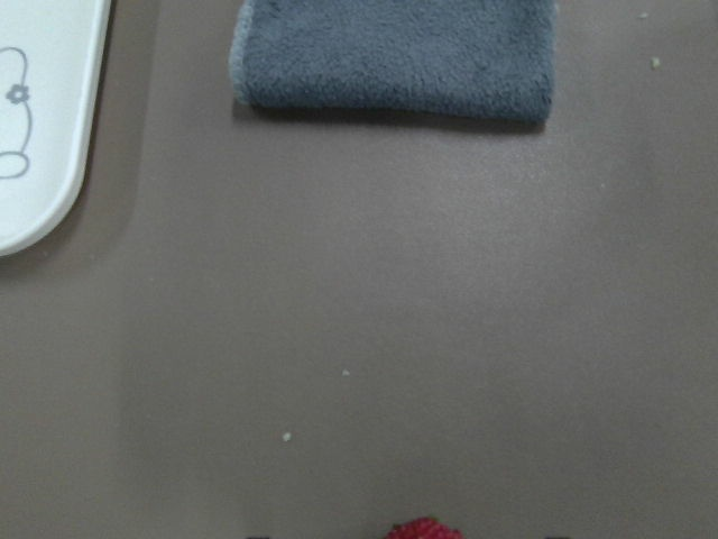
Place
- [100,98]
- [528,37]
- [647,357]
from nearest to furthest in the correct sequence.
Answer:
[647,357]
[528,37]
[100,98]

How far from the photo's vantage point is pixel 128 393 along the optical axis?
18.5 centimetres

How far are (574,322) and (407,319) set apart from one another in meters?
0.057

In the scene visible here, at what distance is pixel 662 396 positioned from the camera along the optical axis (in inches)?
6.64

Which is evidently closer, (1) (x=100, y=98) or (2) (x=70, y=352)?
(2) (x=70, y=352)

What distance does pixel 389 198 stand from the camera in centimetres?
19.6

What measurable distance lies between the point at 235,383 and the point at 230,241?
0.053 meters

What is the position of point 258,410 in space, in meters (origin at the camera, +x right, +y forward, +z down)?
(-0.035, 0.179, 0.049)

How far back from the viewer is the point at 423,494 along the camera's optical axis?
16.7cm

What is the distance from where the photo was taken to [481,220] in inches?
7.48

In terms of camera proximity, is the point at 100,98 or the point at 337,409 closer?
the point at 337,409

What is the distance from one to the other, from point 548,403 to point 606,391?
0.064 ft

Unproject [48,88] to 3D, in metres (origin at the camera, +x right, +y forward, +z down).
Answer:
(-0.134, 0.222, -0.077)

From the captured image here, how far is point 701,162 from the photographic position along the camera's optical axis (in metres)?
0.188

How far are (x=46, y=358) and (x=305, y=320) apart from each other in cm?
9.8

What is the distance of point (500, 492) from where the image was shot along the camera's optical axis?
0.543 ft

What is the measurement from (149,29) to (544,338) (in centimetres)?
20.8

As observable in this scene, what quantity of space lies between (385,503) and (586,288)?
0.326 feet

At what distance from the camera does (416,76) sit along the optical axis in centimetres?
19.2

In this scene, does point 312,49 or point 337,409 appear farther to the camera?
point 312,49

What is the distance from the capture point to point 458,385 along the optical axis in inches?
6.91

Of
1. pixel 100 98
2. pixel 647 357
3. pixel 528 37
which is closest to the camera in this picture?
pixel 647 357

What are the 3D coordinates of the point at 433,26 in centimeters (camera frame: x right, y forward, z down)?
(2.8, 20.1, -9.4)
